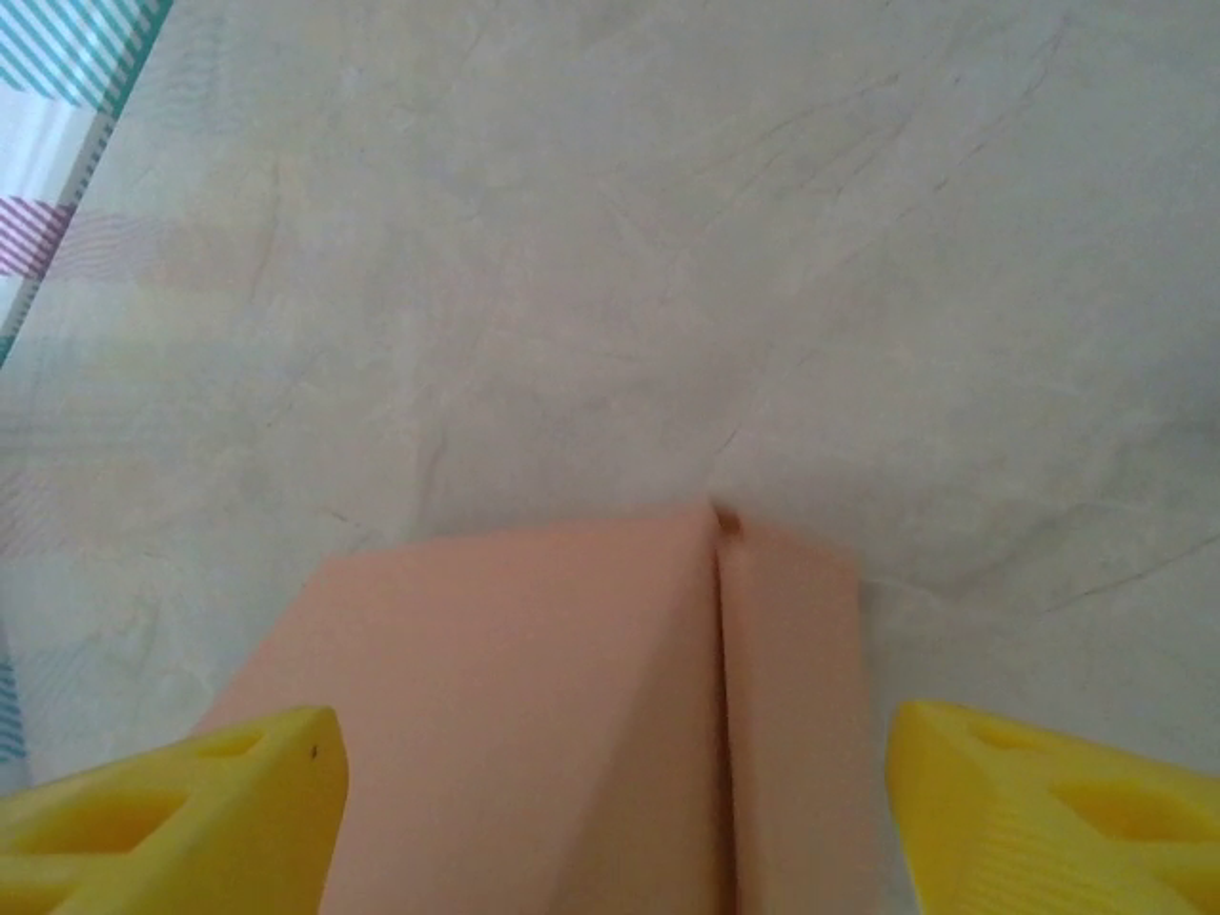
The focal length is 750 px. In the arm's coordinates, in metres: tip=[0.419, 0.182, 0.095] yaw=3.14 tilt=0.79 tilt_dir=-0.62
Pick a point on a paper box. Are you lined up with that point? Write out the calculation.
Paper box: at (710, 715)
Spot straight below the gripper: (778, 657)
Offset right in the picture ≈ -0.008 m
Offset up in the picture ≈ -0.009 m
Picture right, in the arm's axes = (cos(yaw), sin(yaw)) = (cos(3.14), sin(3.14)) = (-1.000, 0.002)
Picture up, in the arm's axes = (-sin(yaw), cos(yaw)) = (-0.002, -1.000)
Move = offset right · picture right + offset up · picture up = -0.008 · (-1.000, 0.002) + (-0.009) · (-0.002, -1.000) = (0.008, 0.009) m
Target = tip + move = (0.419, 0.182) + (0.008, 0.009) = (0.427, 0.191) m
Distance to move = √(0.008² + 0.009²) = 0.012 m
Lined up (within 0.02 m)? 0.012 < 0.02, so yes
